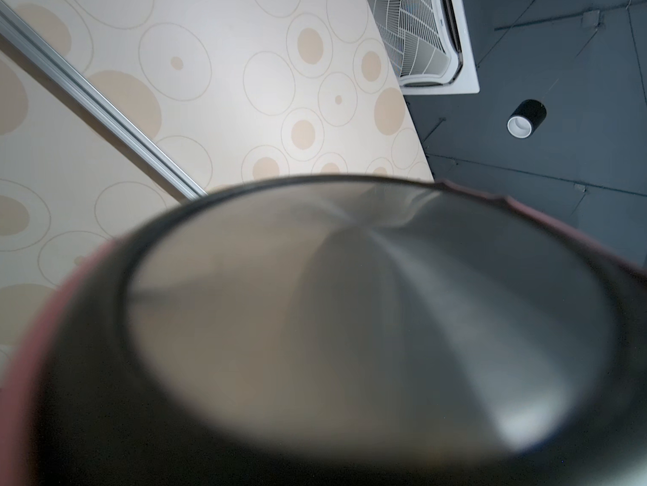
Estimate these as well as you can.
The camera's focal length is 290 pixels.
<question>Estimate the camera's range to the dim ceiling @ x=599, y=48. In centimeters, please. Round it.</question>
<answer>Roughly 169 cm from the viewpoint.</answer>
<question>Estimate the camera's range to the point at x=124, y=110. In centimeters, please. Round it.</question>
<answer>Roughly 47 cm from the viewpoint.</answer>
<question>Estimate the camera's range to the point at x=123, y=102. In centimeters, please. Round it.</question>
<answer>Roughly 46 cm from the viewpoint.</answer>
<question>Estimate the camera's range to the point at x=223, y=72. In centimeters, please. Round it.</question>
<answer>Roughly 51 cm from the viewpoint.</answer>
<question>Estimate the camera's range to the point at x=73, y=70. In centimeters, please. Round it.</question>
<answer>Roughly 40 cm from the viewpoint.</answer>
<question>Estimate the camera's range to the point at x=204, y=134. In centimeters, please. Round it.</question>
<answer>Roughly 53 cm from the viewpoint.</answer>
